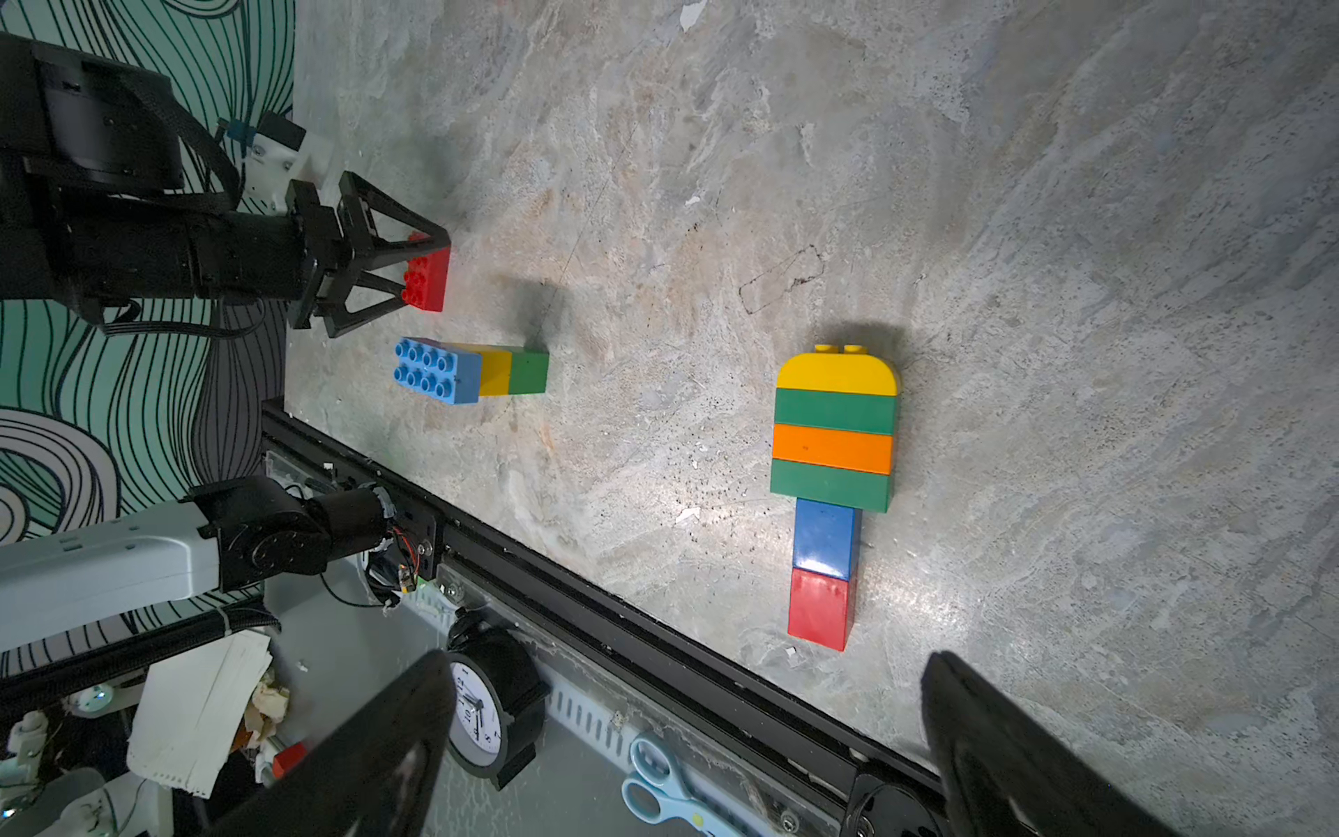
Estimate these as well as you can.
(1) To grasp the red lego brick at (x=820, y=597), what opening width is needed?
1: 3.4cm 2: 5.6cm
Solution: 1: 3.4cm
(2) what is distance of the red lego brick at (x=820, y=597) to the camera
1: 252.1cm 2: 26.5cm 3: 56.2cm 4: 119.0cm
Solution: 2: 26.5cm
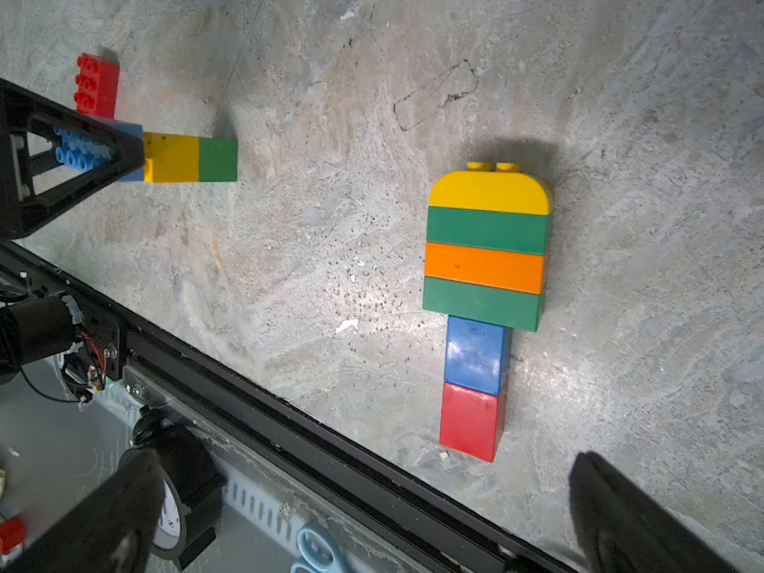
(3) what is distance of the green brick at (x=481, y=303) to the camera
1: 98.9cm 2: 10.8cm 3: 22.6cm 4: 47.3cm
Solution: 3: 22.6cm
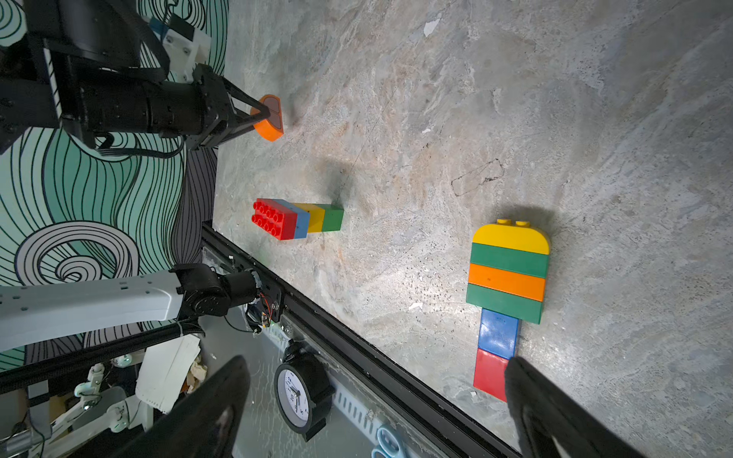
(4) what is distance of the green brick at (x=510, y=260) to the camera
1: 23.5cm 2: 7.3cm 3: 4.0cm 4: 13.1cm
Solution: 1: 23.5cm
